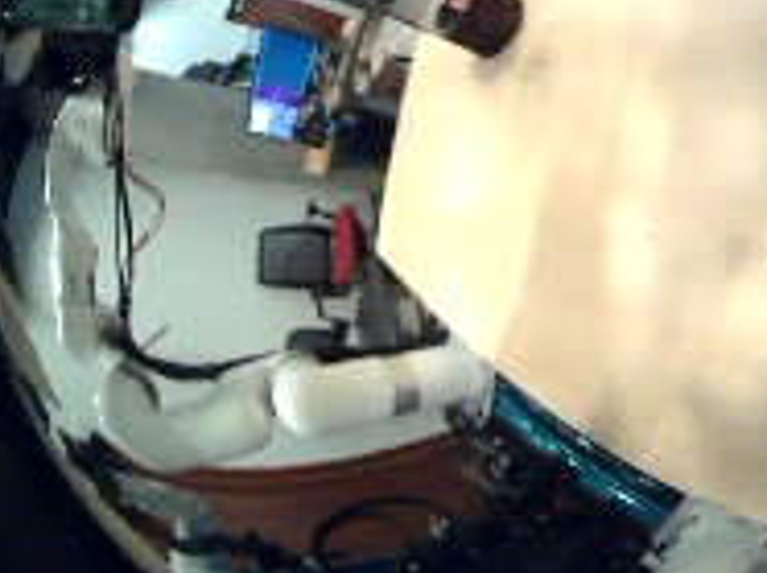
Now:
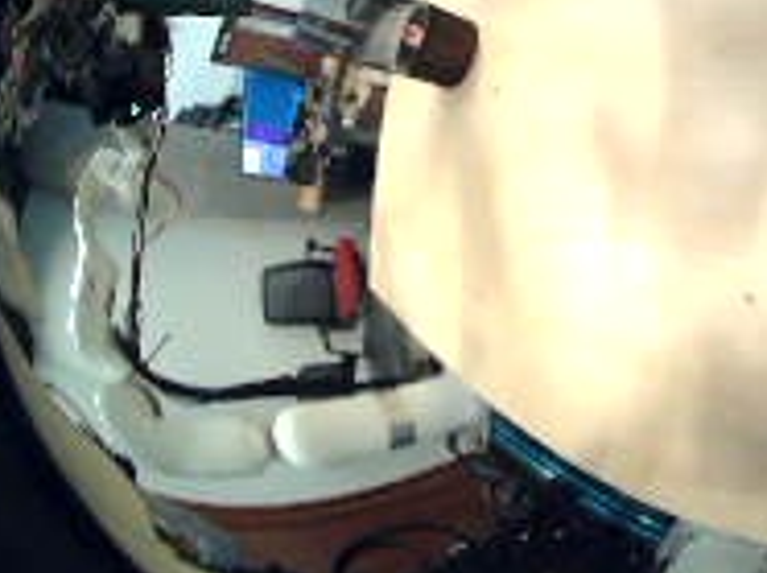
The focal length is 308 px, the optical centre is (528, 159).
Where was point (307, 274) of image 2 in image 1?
[304, 238]
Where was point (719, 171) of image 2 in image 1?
[741, 163]
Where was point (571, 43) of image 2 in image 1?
[608, 30]
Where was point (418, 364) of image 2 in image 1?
[408, 334]
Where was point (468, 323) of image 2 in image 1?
[477, 292]
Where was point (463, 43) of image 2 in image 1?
[507, 13]
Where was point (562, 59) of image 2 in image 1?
[599, 45]
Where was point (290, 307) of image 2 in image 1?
[285, 270]
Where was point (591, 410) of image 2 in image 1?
[595, 382]
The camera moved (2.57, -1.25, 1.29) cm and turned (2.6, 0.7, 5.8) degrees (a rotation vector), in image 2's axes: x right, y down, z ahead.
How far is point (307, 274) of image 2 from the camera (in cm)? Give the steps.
Match in image 1: (304, 238)
Lens distortion: too large to triangulate
Depth ≈ 179.7 cm
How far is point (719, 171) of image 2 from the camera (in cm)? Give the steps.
Match in image 1: (741, 163)
Lens distortion: too large to triangulate
Depth ≈ 20.3 cm
